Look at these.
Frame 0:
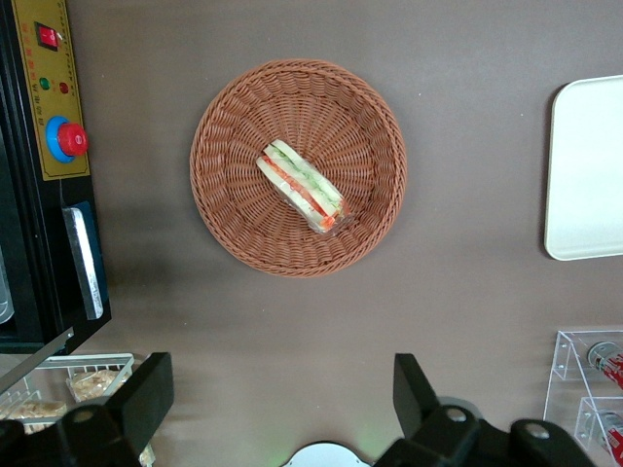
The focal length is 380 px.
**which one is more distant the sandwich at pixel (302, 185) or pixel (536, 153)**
pixel (536, 153)

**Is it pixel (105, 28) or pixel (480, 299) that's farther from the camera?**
pixel (480, 299)

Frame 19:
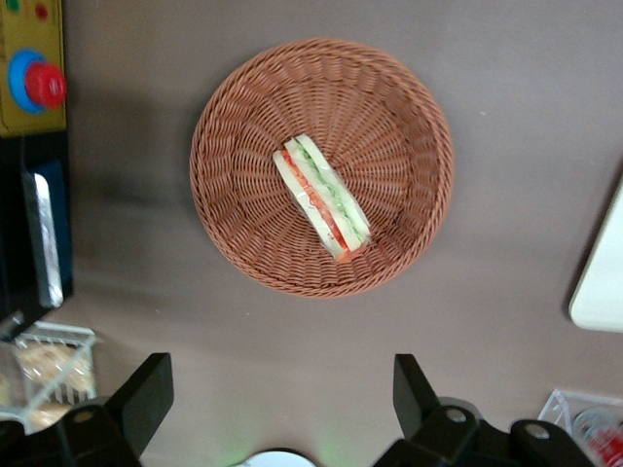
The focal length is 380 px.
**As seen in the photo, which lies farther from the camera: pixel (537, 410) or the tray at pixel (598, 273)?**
pixel (537, 410)

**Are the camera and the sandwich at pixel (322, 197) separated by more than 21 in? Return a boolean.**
false

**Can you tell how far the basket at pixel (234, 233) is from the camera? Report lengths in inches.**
roughly 18.7 in

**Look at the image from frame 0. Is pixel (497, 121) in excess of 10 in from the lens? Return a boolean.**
true

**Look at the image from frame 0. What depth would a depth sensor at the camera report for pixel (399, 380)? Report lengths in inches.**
roughly 5.3 in

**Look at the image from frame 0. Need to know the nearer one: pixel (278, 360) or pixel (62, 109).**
pixel (62, 109)

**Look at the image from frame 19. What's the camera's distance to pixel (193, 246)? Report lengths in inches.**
roughly 20.6 in

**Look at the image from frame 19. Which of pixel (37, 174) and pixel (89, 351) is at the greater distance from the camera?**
pixel (89, 351)

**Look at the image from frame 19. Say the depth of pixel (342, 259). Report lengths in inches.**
roughly 14.9 in

